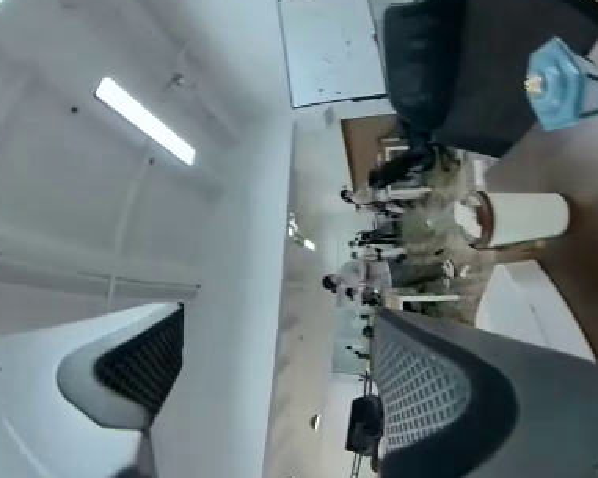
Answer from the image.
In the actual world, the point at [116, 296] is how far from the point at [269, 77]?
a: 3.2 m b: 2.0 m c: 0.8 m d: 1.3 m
a
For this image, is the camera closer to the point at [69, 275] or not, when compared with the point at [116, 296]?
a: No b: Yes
b
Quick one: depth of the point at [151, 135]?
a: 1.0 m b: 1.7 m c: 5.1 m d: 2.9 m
b
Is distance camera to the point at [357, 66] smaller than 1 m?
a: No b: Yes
a
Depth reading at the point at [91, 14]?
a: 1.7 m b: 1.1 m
b
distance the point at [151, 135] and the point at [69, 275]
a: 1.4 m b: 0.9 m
a
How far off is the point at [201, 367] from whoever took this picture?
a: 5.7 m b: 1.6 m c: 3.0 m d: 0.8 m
c
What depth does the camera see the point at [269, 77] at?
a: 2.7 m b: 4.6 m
a
